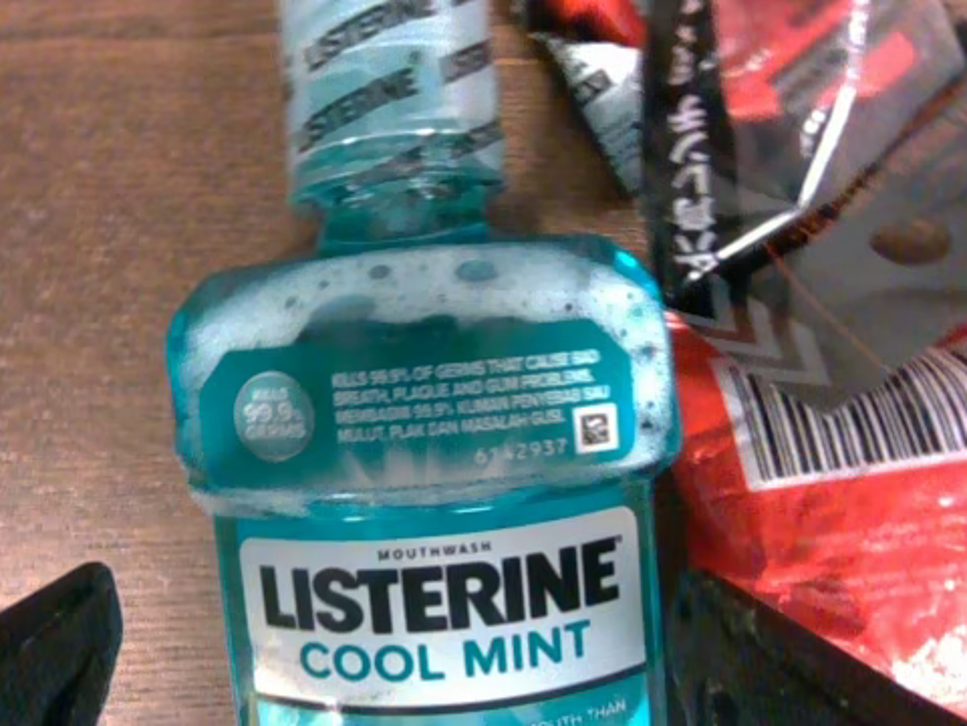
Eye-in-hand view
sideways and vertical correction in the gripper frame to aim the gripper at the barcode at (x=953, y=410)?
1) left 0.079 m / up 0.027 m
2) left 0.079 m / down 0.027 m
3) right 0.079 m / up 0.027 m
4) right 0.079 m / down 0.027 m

3

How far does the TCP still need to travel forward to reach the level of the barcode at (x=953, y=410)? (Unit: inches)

0.3 in.

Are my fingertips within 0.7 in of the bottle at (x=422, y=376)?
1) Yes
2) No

2

